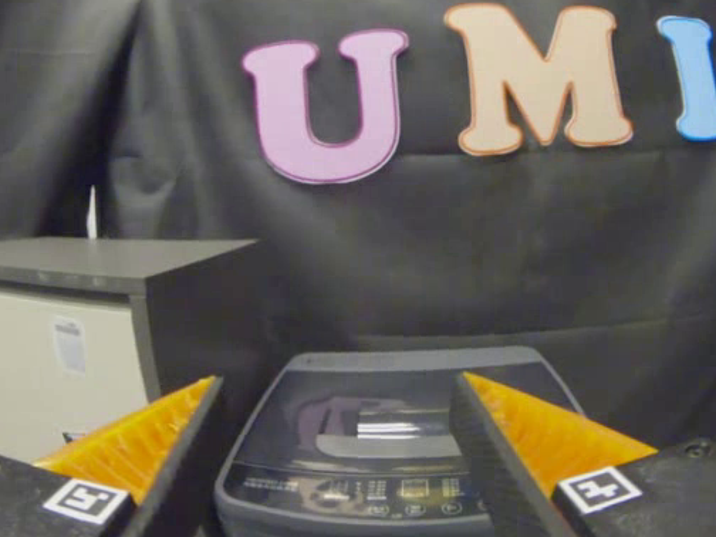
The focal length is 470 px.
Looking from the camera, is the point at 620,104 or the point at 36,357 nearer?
the point at 36,357

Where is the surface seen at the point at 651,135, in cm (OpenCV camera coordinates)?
(54.8, -25.4, 70.5)

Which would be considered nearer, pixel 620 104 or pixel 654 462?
pixel 654 462

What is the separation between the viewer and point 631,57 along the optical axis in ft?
2.218

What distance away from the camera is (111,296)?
33.5cm

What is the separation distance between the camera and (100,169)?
78.5 centimetres

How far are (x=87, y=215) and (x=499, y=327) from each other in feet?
2.633

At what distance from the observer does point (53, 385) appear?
36.7 cm

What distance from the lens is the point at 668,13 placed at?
0.649 metres

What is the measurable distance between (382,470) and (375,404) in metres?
0.152

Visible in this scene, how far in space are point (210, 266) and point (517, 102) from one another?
23.19 inches

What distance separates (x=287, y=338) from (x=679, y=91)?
0.940 metres

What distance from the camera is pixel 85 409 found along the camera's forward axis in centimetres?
36.8

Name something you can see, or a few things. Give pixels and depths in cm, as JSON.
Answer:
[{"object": "cabinet", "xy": [66, 344], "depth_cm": 35.3}, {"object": "washing machine", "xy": [358, 500], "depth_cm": 38.2}]

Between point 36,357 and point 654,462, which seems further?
point 36,357

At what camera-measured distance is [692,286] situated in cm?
75.0

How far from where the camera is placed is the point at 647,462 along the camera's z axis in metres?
0.079

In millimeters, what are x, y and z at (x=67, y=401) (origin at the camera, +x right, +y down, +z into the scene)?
(-272, 160, 370)
